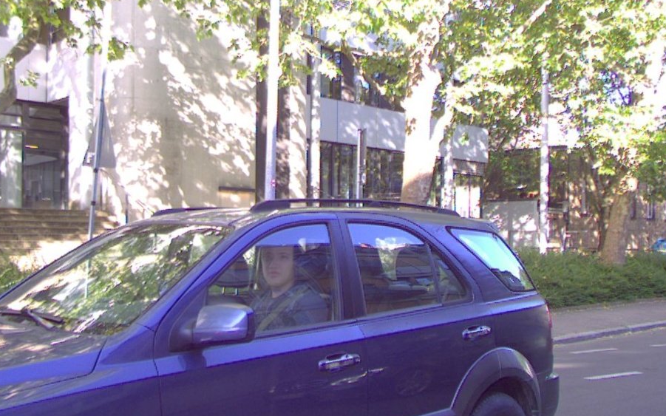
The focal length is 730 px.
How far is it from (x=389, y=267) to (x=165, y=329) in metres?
1.43

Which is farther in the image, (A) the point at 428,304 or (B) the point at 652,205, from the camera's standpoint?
(B) the point at 652,205

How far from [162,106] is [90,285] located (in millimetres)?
16394

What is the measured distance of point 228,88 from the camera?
20408 millimetres

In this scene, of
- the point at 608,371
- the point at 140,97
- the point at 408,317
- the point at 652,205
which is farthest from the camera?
the point at 652,205

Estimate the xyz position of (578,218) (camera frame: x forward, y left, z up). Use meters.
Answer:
(50.97, -16.08, -0.69)

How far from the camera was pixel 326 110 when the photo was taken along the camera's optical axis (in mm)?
30116

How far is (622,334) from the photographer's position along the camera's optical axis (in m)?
13.9

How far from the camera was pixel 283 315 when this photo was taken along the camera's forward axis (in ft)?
11.6

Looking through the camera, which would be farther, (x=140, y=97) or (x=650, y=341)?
(x=140, y=97)

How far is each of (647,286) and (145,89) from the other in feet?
46.0

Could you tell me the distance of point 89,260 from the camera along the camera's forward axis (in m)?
3.48

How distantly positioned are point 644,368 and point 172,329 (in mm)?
7291

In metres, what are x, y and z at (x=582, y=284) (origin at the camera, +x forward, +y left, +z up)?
(18.05, -5.80, -1.75)

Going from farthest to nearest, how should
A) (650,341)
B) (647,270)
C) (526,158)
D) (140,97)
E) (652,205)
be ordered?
(652,205), (526,158), (647,270), (140,97), (650,341)

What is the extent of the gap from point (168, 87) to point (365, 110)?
46.2ft

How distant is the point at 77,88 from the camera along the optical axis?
65.5ft

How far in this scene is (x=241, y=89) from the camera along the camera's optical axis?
2069 centimetres

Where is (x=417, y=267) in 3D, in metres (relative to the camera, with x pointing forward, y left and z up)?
(4.15, -0.46, -0.32)

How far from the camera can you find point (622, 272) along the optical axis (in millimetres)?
19429

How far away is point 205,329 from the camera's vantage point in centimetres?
422

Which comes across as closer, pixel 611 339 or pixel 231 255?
pixel 231 255

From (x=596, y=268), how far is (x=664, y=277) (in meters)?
3.22
